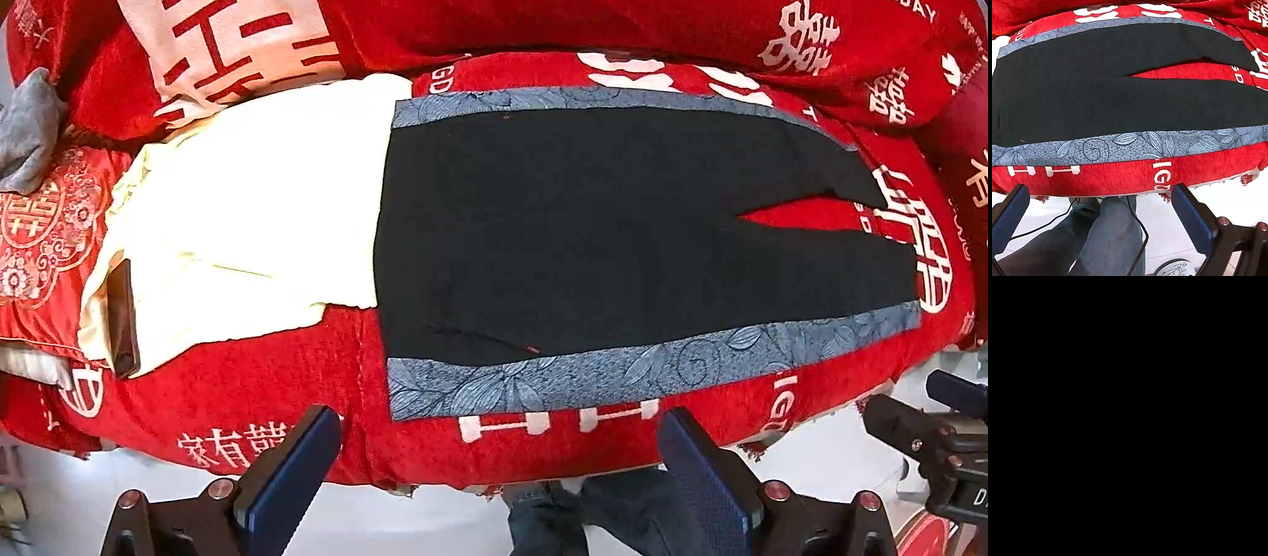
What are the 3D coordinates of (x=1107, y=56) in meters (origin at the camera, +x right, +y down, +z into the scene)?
(-0.043, -0.175, 0.330)

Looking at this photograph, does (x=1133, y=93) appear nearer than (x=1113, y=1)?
Yes

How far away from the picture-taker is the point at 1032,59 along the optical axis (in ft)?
1.063

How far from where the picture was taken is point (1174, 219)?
76.9 centimetres

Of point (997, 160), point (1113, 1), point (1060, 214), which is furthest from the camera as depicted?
point (1060, 214)

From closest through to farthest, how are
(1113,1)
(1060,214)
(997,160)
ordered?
(997,160)
(1113,1)
(1060,214)

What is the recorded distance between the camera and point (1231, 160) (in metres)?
0.338

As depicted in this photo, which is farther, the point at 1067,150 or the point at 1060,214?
the point at 1060,214

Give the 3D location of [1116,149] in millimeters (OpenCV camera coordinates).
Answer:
(-24, 21, 308)

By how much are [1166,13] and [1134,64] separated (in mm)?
244

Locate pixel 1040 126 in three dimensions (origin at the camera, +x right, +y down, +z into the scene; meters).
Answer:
(-0.175, -0.023, 0.297)

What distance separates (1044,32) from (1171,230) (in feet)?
3.214

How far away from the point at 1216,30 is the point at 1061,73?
46.2 cm

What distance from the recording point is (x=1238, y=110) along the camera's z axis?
1.070 feet

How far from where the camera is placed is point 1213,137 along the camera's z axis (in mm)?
316

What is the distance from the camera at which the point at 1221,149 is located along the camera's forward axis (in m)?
0.324

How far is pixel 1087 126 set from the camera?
0.302 meters

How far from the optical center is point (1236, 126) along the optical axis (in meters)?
0.321

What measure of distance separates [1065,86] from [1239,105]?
1.273 ft

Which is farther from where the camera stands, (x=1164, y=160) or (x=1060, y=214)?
(x=1060, y=214)

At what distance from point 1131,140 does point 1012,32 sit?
1.692 feet

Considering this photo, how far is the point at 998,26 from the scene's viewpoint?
1.056 feet
